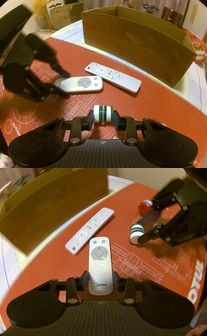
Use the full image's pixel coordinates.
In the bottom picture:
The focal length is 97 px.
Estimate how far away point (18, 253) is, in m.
0.22
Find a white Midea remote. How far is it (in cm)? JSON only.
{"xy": [100, 265], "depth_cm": 16.5}
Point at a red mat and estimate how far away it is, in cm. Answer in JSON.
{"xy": [54, 271], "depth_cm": 18.6}
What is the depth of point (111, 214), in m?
0.23
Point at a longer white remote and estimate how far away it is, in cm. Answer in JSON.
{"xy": [89, 230], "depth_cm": 21.4}
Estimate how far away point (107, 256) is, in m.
0.17
